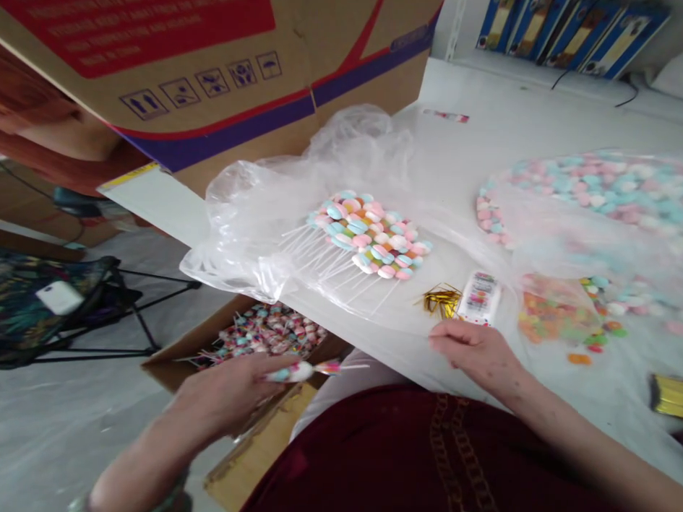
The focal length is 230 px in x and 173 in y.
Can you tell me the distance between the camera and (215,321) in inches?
27.65

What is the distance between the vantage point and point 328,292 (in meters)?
0.382

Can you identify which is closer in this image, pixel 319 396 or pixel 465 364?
pixel 465 364

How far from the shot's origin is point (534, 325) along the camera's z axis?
0.293 metres

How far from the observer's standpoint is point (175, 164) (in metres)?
0.387

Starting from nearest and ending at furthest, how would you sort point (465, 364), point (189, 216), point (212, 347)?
point (465, 364)
point (189, 216)
point (212, 347)

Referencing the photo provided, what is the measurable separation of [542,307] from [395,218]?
0.994ft

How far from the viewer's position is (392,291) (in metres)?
0.369

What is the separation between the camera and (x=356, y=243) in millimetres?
364

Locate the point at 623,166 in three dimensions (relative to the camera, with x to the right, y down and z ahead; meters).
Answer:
(0.463, -0.200, 0.291)

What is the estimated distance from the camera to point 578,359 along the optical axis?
0.265m

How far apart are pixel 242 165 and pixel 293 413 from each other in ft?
1.853

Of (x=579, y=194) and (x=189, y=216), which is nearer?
(x=579, y=194)

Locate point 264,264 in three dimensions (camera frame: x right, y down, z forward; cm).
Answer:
(-9.8, 1.6, 34.1)

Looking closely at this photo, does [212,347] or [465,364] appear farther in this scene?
[212,347]

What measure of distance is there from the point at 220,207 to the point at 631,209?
647 millimetres

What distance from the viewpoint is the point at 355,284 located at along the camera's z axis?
1.247 feet

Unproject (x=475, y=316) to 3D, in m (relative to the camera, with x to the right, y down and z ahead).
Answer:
(0.207, 0.125, 0.323)

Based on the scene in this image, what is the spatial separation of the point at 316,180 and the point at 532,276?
41.5 cm

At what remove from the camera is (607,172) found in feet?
0.986

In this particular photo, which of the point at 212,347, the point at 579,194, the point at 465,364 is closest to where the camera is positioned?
the point at 465,364

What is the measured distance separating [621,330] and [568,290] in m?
0.135

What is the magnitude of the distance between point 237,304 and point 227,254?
42.7cm
